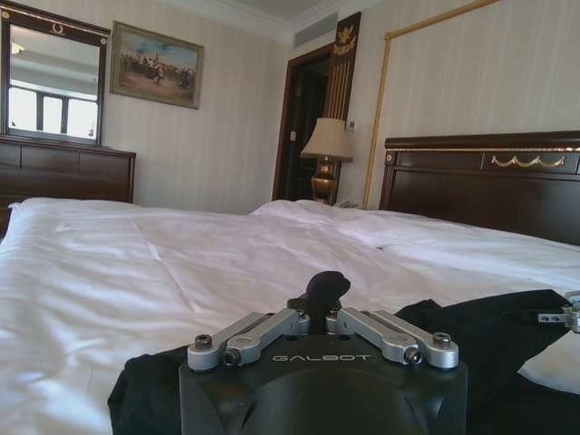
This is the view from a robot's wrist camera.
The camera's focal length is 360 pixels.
- How far into the scene is the spot at 482,67, counting from the camera in feet? Reply in plain English.
- The range from the camera to the spot at 482,67 is 6.8 feet.
- Give me the depth of the spot at 563,205. Use feet. Reply in plain English.
- The distance from the camera to the spot at 563,205 comes out to 5.6 feet.
- Of the two, the spot at 274,99 and the spot at 475,35, which one is farther back? Reply in plain English.
- When the spot at 274,99 and the spot at 475,35 are compared by camera distance, the farther is the spot at 274,99.
- Can you tell how far the spot at 17,101 is from the camera in feet? Reply in plain English.
- The spot at 17,101 lies at roughly 9.2 feet from the camera.
- Okay, the spot at 3,372 versus the spot at 502,177: which one's closer to the camera? Reply in plain English.
- Of the spot at 3,372 and the spot at 502,177, the camera is closer to the spot at 3,372.
- Give an estimate of the distance between the spot at 17,101 and the spot at 502,177. Use feet. Reply in plain English.
- The distance from the spot at 17,101 to the spot at 502,177 is 11.5 feet.
